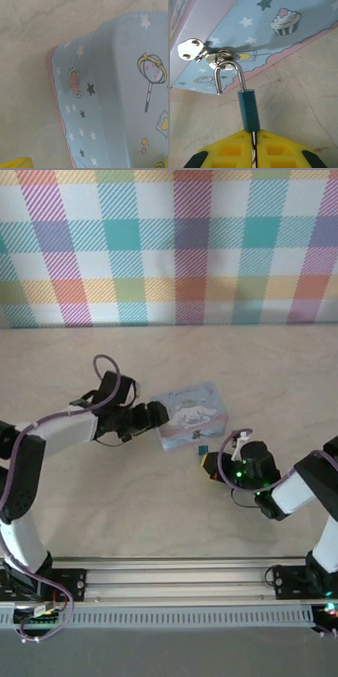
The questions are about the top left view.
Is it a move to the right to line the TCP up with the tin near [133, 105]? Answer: yes
